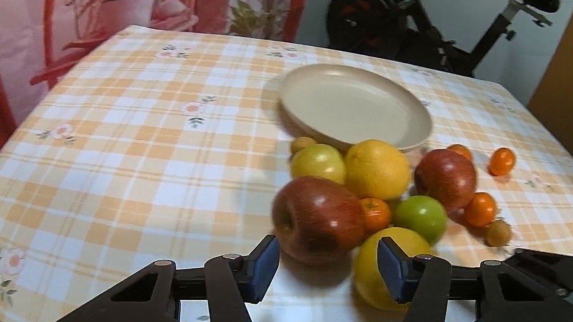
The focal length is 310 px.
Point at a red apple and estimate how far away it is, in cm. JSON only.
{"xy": [317, 217], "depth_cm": 19.3}
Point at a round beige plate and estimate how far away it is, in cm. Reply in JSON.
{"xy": [343, 106], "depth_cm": 40.0}
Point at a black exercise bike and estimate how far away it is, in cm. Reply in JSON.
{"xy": [369, 14], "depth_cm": 136.3}
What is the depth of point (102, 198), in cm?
21.9
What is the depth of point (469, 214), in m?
0.278
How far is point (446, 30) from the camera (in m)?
1.420
